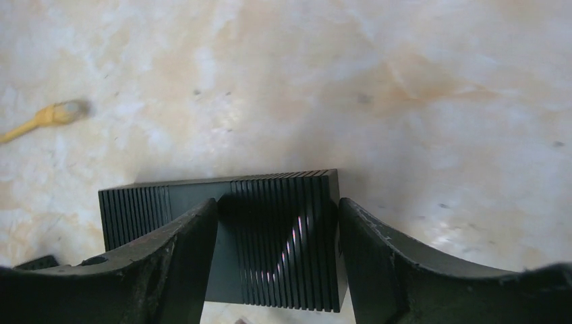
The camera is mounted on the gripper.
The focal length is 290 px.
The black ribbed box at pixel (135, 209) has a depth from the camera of 167 mm.
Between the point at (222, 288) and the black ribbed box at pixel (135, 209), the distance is 68 mm.
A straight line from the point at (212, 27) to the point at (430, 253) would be 166 mm long.
